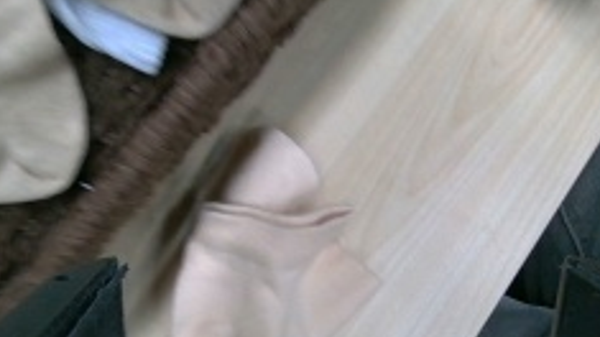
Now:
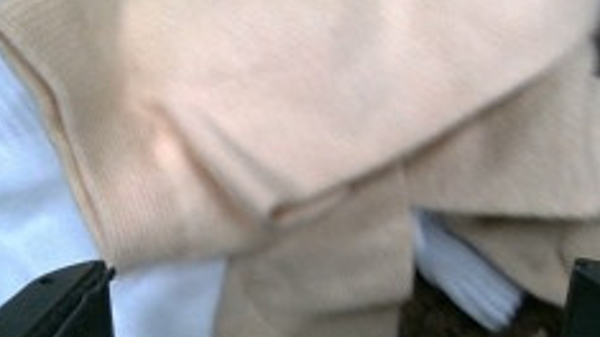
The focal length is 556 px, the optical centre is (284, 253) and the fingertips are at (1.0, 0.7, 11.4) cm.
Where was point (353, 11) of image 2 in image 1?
out of view
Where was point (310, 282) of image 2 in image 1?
out of view
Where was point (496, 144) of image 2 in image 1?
out of view
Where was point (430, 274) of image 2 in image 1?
[90, 40]
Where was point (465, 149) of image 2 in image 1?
out of view
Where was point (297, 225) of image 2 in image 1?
out of view
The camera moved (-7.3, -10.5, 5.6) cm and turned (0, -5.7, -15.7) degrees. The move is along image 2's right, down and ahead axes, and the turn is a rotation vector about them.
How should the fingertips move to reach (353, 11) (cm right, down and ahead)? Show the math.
In image 1: out of view, so can't triangulate
Depth: about 13.2 cm
Right of the camera = (x - centre x) * depth / focal length = (353 - 284) * 13.2 / 556 = 1.6 cm
Down from the camera = (y - centre y) * depth / focal length = (11 - 253) * 13.2 / 556 = -5.7 cm
Offset = (right, down, depth) - fingertips = (1.6, -5.7, 13.2) - (1.0, 0.7, 11.4) = (0.6, -6.4, 1.8) cm
Between the fingers? no
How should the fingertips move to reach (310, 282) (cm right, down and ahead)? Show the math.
In image 1: out of view, so can't triangulate
Depth: about 15.0 cm
Right of the camera = (x - centre x) * depth / focal length = (310 - 284) * 15.0 / 556 = 0.7 cm
Down from the camera = (y - centre y) * depth / focal length = (282 - 253) * 15.0 / 556 = 0.8 cm
Offset = (right, down, depth) - fingertips = (0.7, 0.8, 15.0) - (1.0, 0.7, 11.4) = (-0.3, 0.1, 3.6) cm
Between the fingers? no
